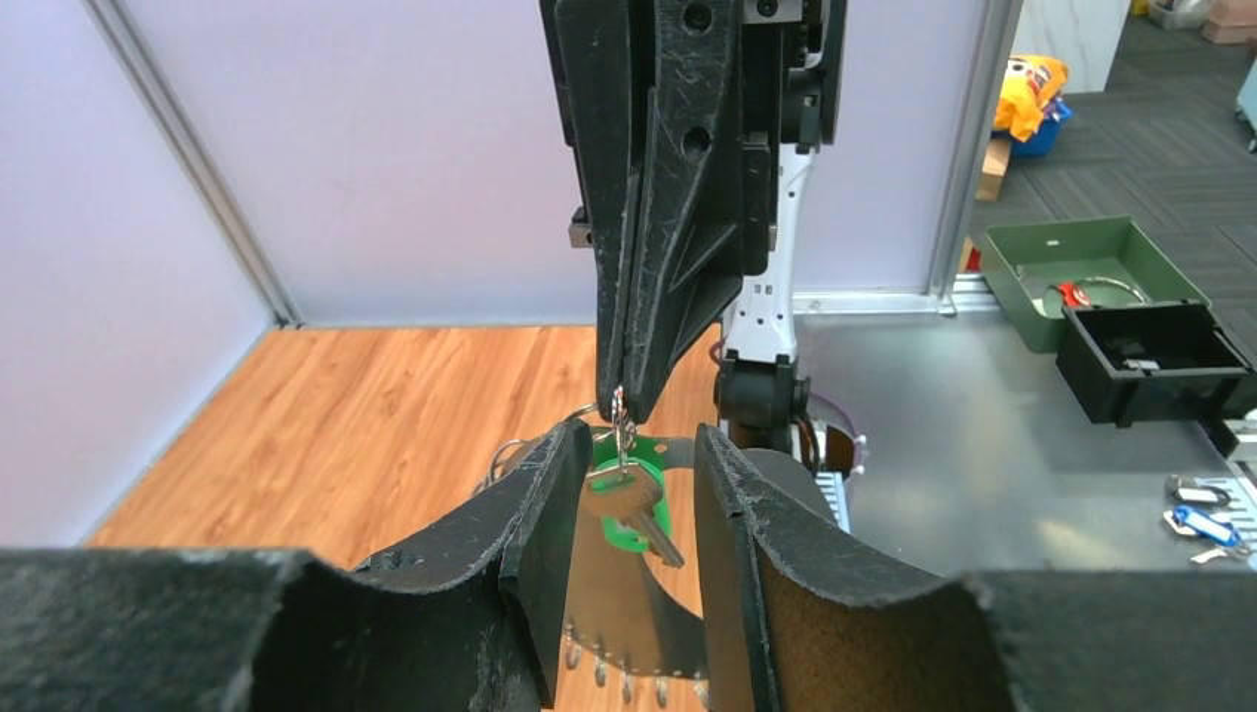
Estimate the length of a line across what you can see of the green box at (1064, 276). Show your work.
Physical size ≈ 21.0 cm
Edges: (997, 297), (1157, 248)
Size in pixels = √((1157 - 997)² + (297 - 248)²) = 167 px
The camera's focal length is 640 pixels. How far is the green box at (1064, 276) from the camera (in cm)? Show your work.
Depth = focal length × physical size / size in pixels = 640 × 21.0 / 167 = 80.5 cm
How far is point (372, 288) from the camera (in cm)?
101.2
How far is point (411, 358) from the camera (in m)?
0.907
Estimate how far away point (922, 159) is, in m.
0.777
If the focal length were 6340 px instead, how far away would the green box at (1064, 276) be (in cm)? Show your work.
Depth = focal length × physical size / size in pixels = 6340 × 21.0 / 167 = 797.2 cm
